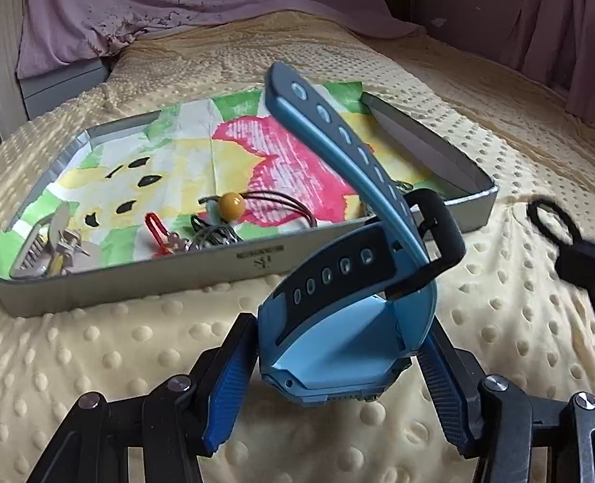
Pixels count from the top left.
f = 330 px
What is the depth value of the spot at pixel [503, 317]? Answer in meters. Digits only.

0.150

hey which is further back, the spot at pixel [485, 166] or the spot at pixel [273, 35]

spot at pixel [273, 35]

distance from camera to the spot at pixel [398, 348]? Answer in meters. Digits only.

0.101

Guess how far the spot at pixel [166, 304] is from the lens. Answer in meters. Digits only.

0.162

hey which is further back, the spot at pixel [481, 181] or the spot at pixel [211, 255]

spot at pixel [481, 181]

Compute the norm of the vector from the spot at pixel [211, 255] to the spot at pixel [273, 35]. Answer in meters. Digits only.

0.954

